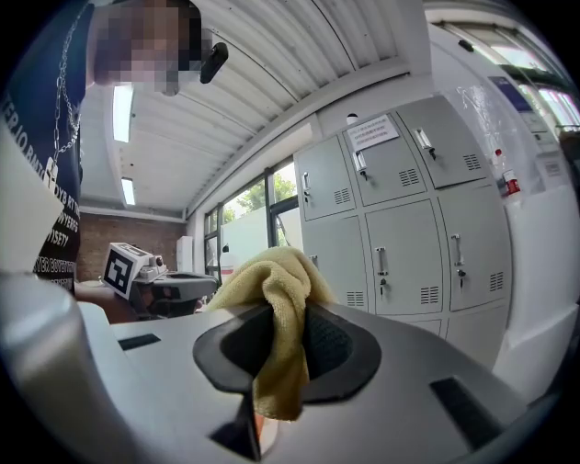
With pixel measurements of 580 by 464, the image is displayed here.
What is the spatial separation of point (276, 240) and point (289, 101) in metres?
1.78

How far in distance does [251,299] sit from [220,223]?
332.2 centimetres

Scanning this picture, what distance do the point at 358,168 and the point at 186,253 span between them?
3.94 metres

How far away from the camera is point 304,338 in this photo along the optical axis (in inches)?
3.59

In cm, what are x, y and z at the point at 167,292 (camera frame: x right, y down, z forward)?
(-19.4, 9.7, 16.9)

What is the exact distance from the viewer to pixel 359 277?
1.720 ft

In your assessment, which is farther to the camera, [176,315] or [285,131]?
[285,131]

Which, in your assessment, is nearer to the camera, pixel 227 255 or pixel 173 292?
pixel 173 292

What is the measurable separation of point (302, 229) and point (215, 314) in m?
0.67

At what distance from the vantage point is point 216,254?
3.04 m

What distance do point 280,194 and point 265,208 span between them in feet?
1.09

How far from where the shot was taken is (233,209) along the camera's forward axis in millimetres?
2808

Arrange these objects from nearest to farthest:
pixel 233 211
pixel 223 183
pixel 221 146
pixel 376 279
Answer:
pixel 376 279 < pixel 221 146 < pixel 223 183 < pixel 233 211

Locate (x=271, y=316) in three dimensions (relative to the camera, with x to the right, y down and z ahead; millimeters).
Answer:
(-13, 60, 90)

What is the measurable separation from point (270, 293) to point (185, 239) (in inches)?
158.51

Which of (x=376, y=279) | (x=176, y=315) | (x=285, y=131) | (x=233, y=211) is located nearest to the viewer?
(x=176, y=315)

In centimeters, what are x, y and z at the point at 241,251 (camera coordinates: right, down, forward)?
(-89.4, 35.6, 246.6)

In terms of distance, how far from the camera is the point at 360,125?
0.55 m

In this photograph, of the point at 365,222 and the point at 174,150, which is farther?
the point at 174,150

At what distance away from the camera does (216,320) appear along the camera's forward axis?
0.06 meters

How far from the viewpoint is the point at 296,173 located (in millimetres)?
785

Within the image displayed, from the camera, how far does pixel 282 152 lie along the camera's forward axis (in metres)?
1.77

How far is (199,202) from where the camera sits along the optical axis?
3.12 metres
